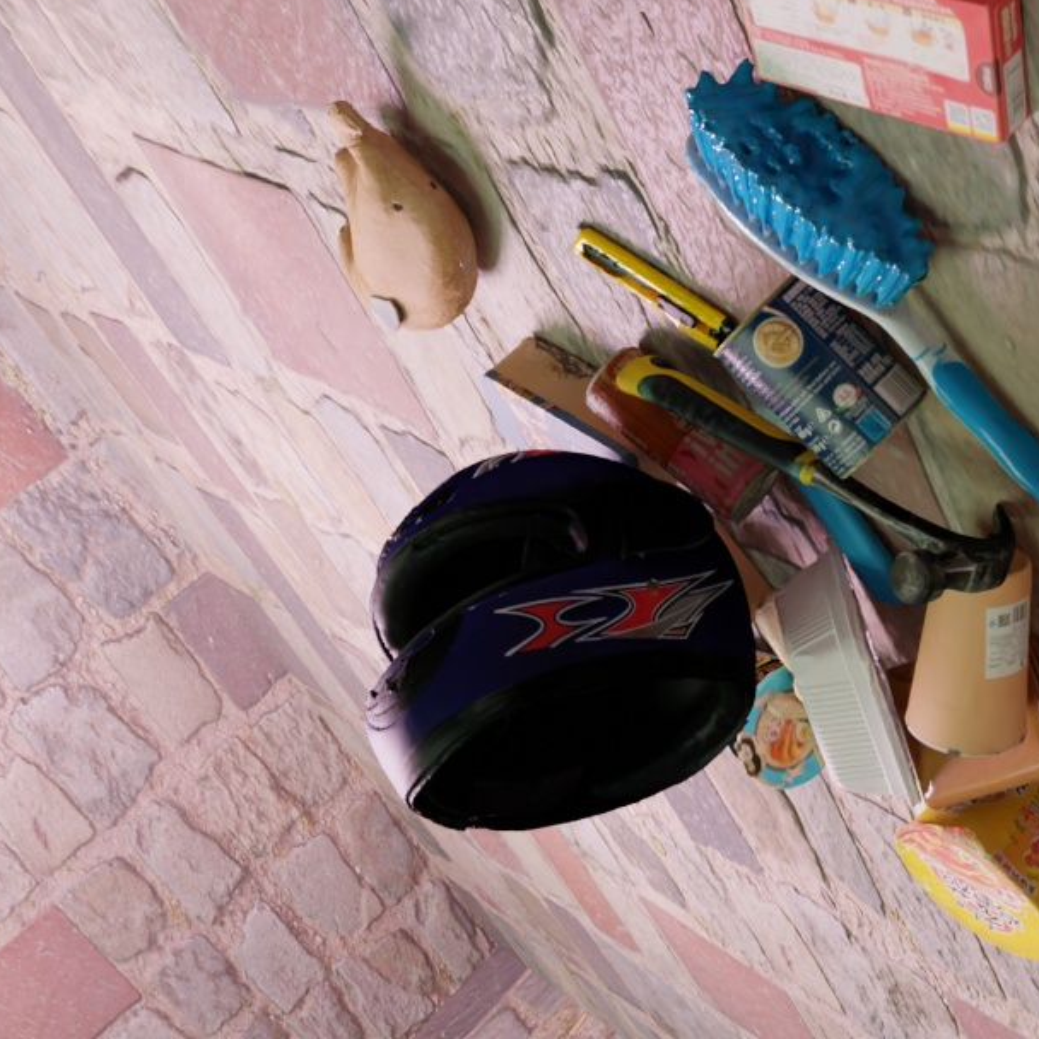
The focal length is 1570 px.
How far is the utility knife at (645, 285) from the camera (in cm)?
107.8
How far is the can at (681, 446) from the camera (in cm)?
114.5
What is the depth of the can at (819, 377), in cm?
94.2
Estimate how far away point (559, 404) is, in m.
1.222
